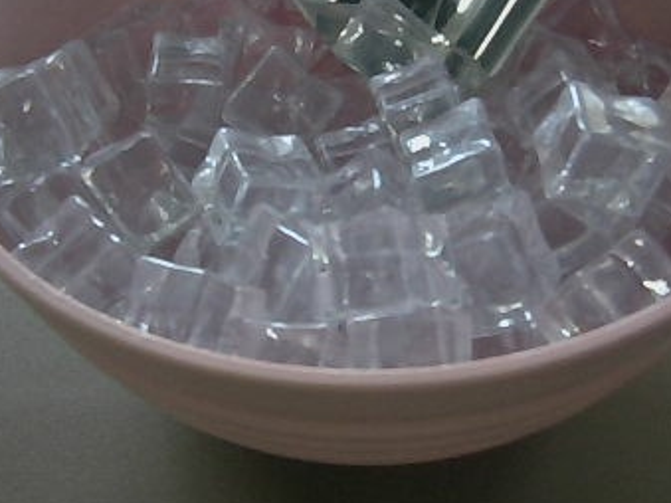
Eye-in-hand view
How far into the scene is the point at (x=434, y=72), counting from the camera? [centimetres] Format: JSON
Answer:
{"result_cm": 24.8}
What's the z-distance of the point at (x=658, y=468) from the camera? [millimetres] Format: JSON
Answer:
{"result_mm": 239}
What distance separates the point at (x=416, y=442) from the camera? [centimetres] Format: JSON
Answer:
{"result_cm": 16.4}
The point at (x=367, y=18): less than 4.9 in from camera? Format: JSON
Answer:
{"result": false}
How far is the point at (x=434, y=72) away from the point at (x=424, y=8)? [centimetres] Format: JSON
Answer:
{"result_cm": 2.3}
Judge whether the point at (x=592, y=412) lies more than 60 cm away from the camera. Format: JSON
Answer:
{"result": false}
